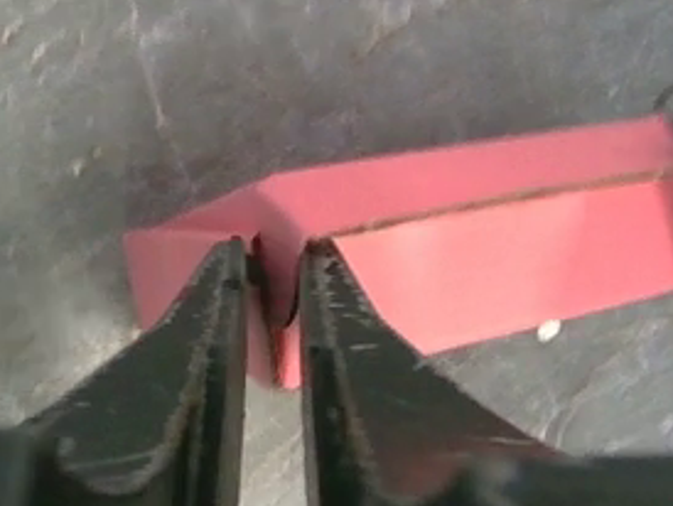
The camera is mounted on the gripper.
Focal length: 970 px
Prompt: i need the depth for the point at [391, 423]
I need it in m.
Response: It's roughly 0.079 meters from the lens.

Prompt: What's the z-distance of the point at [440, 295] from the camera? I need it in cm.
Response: 16.2 centimeters, roughly.

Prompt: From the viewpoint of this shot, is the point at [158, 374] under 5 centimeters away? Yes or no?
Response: No.

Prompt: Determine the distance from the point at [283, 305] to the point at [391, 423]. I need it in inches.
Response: 2.8 inches

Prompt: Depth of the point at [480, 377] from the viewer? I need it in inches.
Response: It's about 10.4 inches away.

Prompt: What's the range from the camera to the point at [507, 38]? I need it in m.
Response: Around 0.267 meters.

